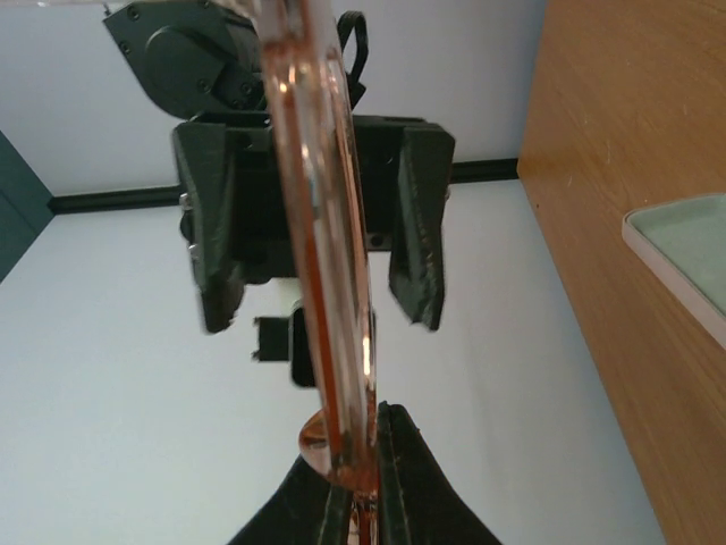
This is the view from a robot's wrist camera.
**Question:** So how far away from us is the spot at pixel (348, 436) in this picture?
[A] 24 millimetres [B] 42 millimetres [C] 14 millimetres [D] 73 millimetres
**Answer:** D

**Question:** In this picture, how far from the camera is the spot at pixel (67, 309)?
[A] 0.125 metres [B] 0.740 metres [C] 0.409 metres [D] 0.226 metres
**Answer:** B

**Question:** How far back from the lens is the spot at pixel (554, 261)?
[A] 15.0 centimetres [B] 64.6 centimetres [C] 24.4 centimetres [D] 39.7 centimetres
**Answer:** B

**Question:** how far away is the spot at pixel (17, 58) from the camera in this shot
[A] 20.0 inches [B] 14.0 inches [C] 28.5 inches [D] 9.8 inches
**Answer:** C

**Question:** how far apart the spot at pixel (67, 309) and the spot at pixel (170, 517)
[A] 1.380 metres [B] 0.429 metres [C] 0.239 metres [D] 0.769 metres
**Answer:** B

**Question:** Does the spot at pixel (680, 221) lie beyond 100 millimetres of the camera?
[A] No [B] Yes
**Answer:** B

